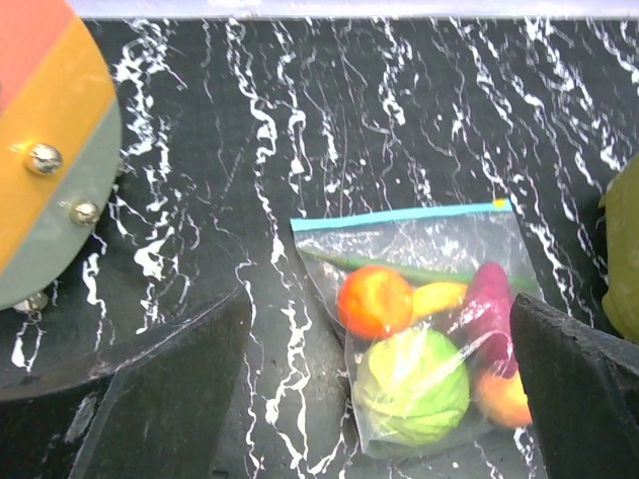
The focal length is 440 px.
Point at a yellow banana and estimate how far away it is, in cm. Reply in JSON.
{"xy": [437, 296], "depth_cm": 43.6}
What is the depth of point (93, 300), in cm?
40.9
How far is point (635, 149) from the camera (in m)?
0.642
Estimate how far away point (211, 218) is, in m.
0.467
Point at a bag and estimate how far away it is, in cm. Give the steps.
Pixel: (419, 272)
Endpoints: (400, 210), (472, 440)
Apparent size = √((472 - 400)² + (440 - 210)²) = 241 px
Real size ≈ 25.5 cm
Distance = focal length · real size / apparent size = 440 · 25.5 / 241 = 46.6 cm
